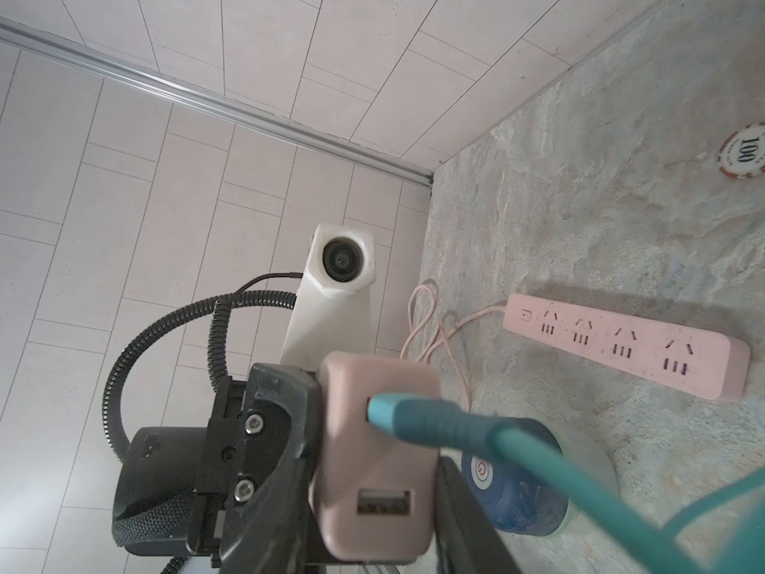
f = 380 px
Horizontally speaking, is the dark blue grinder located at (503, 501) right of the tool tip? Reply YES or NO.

YES

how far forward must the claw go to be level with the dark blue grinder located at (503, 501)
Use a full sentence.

The along-axis distance from the fingertips to the dark blue grinder located at (503, 501) works out to 0.13m.

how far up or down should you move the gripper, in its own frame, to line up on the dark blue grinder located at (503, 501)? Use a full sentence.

For the arm to point straight at the dark blue grinder located at (503, 501), its up/down shift in the gripper frame is 0.21m down.

